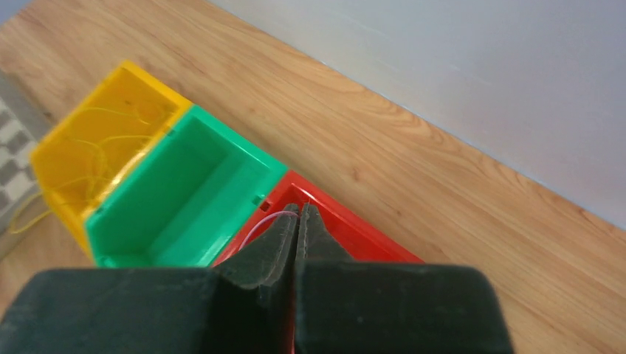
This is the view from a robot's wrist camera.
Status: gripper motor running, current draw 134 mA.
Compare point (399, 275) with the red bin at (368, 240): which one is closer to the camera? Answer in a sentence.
Point (399, 275) is closest.
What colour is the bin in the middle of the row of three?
The middle bin is green.
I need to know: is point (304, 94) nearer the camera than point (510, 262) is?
nope
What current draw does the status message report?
The reported current draw is 134 mA.
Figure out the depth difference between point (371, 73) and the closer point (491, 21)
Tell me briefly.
Estimated 133 mm.
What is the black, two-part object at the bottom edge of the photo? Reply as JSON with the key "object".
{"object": "gripper"}
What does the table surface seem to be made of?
The table surface seems to be made of wood.
